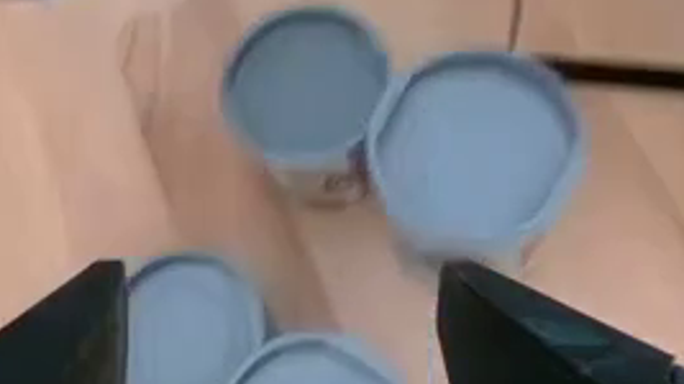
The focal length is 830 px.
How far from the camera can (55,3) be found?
39.7 centimetres

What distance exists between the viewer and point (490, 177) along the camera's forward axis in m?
0.266

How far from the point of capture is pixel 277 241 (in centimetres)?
34.5

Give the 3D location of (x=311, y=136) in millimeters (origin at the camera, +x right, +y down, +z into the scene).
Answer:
(-12, -20, 304)

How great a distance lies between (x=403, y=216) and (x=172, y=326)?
105mm

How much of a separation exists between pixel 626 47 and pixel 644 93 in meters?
0.022

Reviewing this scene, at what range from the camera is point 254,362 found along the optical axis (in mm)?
272

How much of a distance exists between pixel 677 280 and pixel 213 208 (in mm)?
179

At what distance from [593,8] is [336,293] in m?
0.162

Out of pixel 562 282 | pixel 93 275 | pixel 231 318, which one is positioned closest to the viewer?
pixel 93 275

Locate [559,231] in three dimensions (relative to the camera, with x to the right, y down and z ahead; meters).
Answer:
(0.081, 0.015, 0.336)

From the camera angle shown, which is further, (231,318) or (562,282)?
(562,282)

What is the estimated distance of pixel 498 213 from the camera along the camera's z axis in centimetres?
26.2

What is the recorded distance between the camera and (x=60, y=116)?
37.5 cm

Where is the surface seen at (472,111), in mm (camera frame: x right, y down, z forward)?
(40, -26, 273)

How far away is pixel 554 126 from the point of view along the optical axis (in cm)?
26.7

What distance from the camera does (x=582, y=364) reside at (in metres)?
0.080

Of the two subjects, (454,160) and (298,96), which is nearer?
(454,160)

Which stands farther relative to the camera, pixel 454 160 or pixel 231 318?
pixel 231 318

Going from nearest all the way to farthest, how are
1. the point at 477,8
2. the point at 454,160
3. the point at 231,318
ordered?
the point at 454,160 → the point at 231,318 → the point at 477,8

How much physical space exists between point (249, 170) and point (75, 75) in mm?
101

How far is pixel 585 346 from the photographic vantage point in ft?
0.275

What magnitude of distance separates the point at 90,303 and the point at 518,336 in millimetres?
45
